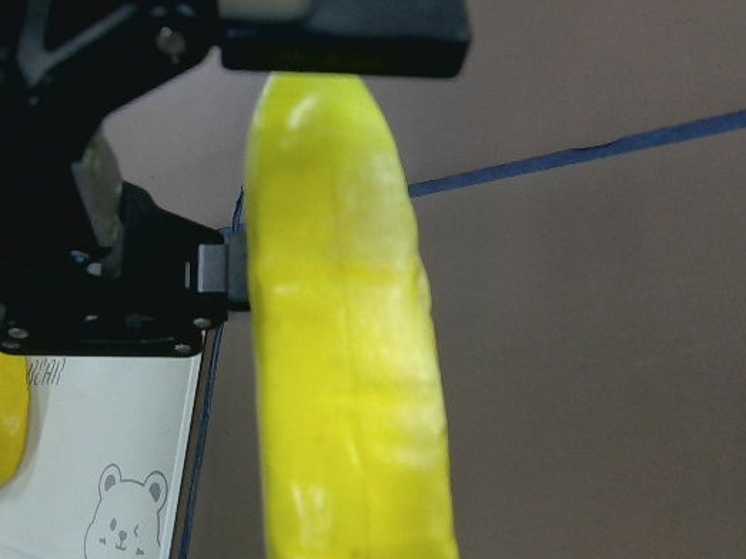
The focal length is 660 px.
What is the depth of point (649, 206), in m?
0.342
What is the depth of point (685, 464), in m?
0.301
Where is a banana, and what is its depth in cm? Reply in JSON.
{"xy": [363, 558], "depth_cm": 10.6}
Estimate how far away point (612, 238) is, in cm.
35.1
